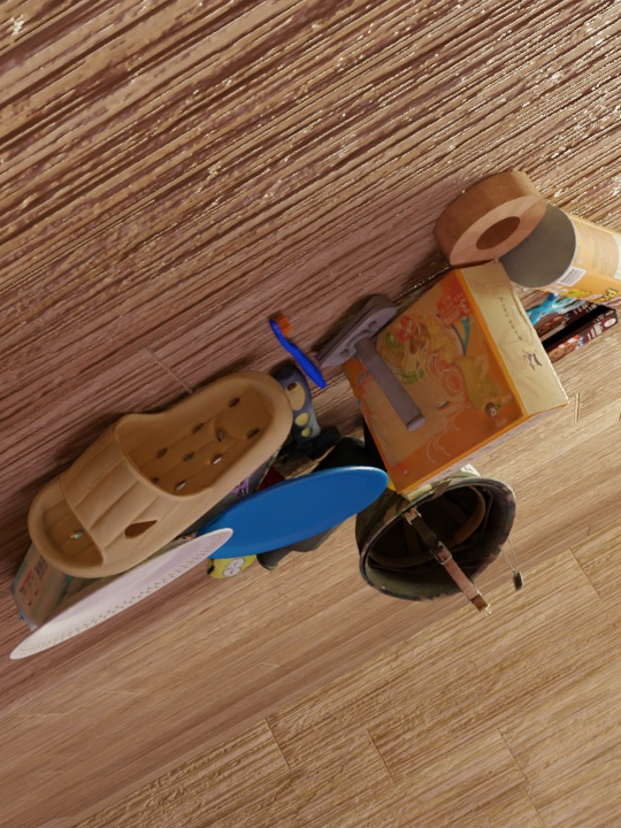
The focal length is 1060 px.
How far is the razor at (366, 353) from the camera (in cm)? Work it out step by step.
Opposite edges: (318, 347), (424, 420)
Actual span across the line of sight: about 11.7 cm
Span in pixels = sqrt((424 - 318)^2 + (420 - 347)^2) = 129 px
Distance from the camera = focal length * actual span / span in pixels = 1060 * 11.7 / 129 = 96.1 cm
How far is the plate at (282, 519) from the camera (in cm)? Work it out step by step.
Opposite edges: (209, 556), (387, 487)
Actual span across the line of sight: about 20.6 cm
Span in pixels = sqrt((387 - 209)^2 + (556 - 487)^2) = 191 px
Distance from the camera = focal length * actual span / span in pixels = 1060 * 20.6 / 191 = 114.3 cm
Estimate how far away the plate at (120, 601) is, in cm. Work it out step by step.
Opposite edges: (9, 656), (231, 530)
Actual span across the line of sight: about 25.0 cm
Span in pixels = sqrt((231 - 9)^2 + (656 - 530)^2) = 255 px
Distance from the camera = focal length * actual span / span in pixels = 1060 * 25.0 / 255 = 103.9 cm
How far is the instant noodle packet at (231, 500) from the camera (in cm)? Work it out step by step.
Opposite edges: (184, 533), (277, 471)
Actual span across the line of sight: about 13.0 cm
Span in pixels = sqrt((277 - 184)^2 + (533 - 471)^2) = 112 px
Distance from the camera = focal length * actual span / span in pixels = 1060 * 13.0 / 112 = 123.0 cm
